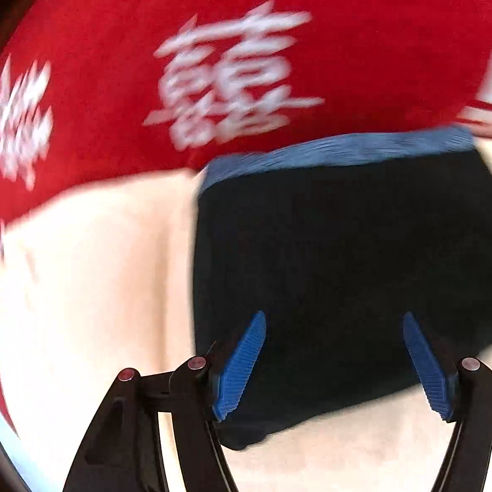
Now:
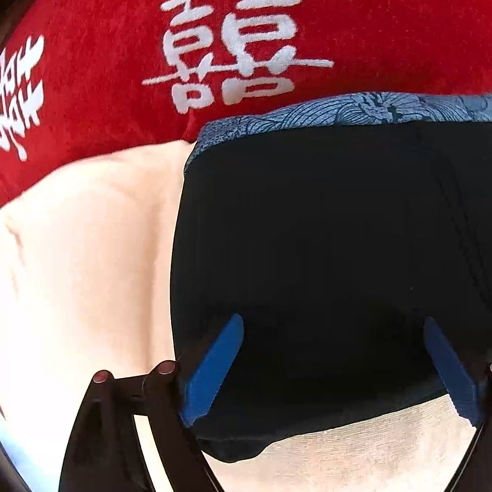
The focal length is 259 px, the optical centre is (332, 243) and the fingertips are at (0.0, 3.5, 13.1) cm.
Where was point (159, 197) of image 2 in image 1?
[166, 223]
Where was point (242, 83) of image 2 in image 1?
[236, 122]
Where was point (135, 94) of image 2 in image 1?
[139, 128]
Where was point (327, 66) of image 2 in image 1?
[311, 106]
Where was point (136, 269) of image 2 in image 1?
[148, 286]
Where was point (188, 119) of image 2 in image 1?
[188, 153]
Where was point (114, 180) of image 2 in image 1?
[121, 207]
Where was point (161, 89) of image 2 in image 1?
[163, 125]
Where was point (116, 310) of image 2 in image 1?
[130, 323]
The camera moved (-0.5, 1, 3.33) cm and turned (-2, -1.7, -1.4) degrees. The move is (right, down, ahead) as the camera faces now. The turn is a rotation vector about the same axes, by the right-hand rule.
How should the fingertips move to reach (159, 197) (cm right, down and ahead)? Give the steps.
Same point in image 1: (166, 223)
Lens distortion: too large to triangulate
Estimated depth ≈ 18.7 cm
Right of the camera ≈ -15.1 cm
Down from the camera ≈ -4.0 cm
From the fingertips = (right, down, depth) − fingertips = (-15.1, -4.0, 18.7) − (0.0, 3.5, 13.1) = (-15.1, -7.5, 5.6) cm
Between the fingers? no
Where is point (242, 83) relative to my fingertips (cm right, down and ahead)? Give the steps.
Same point in image 1: (236, 122)
Lens distortion: too large to triangulate
Estimated depth ≈ 17.1 cm
Right of the camera ≈ -7.3 cm
Down from the camera ≈ -12.9 cm
From the fingertips = (right, down, depth) − fingertips = (-7.3, -12.9, 17.1) − (0.0, 3.5, 13.1) = (-7.3, -16.4, 4.0) cm
Between the fingers? no
